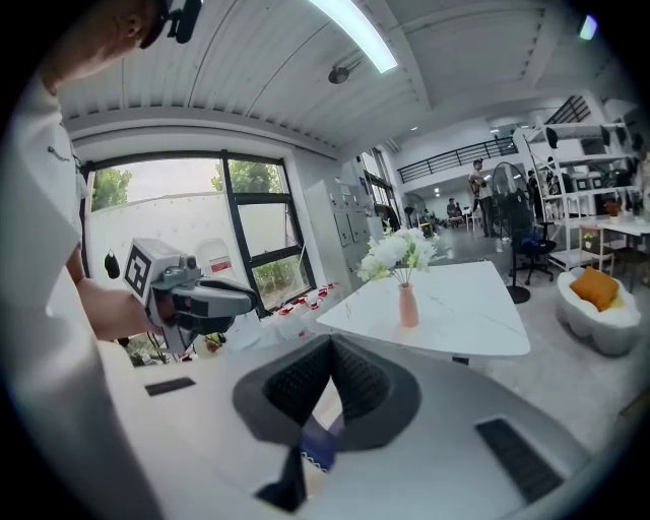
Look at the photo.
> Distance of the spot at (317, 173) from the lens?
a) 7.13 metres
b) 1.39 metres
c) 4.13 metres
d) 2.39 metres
d
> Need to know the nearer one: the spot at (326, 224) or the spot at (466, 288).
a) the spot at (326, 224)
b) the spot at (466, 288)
b
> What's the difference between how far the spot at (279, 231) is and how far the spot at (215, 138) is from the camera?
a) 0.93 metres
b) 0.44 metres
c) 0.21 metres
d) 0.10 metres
a
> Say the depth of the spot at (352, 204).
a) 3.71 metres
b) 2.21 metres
b
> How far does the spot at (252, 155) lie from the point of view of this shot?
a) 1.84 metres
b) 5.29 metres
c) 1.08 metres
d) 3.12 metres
a
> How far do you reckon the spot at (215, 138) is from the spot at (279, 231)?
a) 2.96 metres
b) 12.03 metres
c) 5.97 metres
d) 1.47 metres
d
